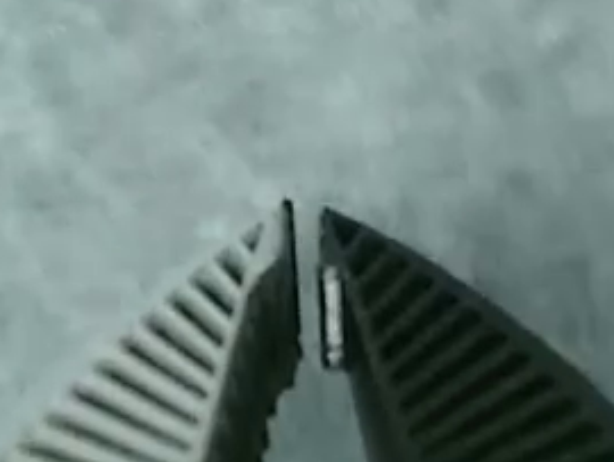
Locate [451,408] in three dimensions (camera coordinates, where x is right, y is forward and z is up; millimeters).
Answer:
(13, 97, -16)

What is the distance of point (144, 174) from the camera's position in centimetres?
14.0

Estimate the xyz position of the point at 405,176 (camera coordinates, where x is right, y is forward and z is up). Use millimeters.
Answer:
(14, 145, 8)

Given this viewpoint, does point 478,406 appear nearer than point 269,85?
Yes

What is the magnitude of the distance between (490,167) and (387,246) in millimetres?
33

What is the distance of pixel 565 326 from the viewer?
15.0 centimetres

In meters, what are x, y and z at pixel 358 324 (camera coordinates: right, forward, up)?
(0.005, 0.110, -0.010)

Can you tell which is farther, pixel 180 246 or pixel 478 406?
pixel 180 246

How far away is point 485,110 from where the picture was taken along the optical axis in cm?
14.6

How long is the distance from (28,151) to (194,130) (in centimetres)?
2.1

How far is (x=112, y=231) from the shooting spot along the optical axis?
14.0 centimetres

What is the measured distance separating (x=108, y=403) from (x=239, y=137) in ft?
0.172

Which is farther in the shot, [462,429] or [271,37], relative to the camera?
[271,37]

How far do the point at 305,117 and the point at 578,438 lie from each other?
0.066m

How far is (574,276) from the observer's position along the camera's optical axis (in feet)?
0.489

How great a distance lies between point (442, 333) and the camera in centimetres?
10.6

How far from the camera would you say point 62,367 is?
139 mm

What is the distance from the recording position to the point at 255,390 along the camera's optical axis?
10.9 cm

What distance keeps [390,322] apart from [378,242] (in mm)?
12

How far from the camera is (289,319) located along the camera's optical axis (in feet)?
0.405

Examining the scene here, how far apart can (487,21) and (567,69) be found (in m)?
0.014
